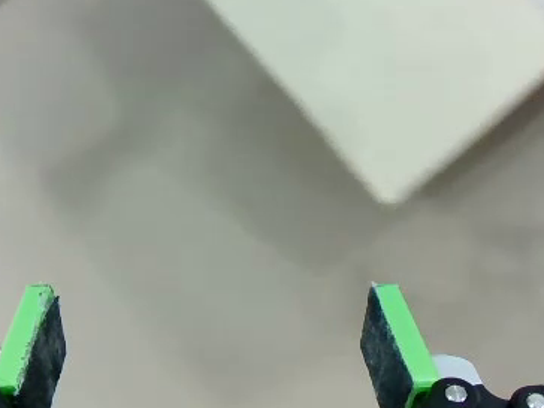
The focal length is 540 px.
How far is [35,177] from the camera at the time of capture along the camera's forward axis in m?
0.428

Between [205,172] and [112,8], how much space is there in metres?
0.177

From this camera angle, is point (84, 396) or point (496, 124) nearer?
point (84, 396)

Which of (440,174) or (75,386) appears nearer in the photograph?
(75,386)

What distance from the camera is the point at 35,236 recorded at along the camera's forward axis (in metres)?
0.420

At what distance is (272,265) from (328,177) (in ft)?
0.283

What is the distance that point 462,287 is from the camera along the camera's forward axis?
0.438m

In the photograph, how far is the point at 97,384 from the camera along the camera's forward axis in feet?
1.332

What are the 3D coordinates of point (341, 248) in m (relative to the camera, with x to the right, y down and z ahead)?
(0.057, 0.037, 0.437)

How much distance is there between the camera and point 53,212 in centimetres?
42.5

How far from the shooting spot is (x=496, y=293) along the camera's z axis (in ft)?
1.442

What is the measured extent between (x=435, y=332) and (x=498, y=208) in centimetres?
12.4

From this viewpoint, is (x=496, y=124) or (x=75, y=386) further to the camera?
(x=496, y=124)

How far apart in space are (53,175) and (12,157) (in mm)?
43

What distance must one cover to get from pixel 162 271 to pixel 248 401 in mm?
126

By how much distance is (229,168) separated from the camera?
44.0cm

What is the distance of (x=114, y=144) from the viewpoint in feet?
1.406

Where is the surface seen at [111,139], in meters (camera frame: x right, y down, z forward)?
(-0.133, -0.052, 0.429)

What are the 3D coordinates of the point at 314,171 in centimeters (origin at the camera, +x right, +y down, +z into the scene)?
(3.6, -2.7, 44.4)

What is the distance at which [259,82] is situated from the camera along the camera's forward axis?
1.490 feet

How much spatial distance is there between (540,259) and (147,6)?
42.6 centimetres
